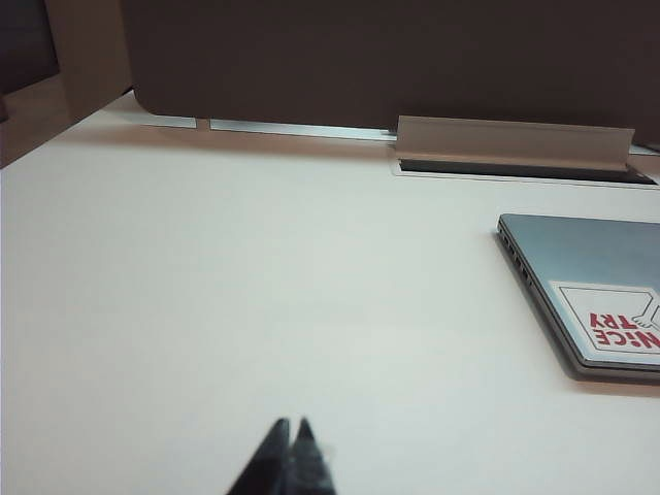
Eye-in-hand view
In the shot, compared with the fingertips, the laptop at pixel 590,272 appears higher.
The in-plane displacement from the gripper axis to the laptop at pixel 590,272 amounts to 23.1 centimeters to the right and 14.3 centimeters down.
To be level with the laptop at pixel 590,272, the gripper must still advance 29.5 centimeters.
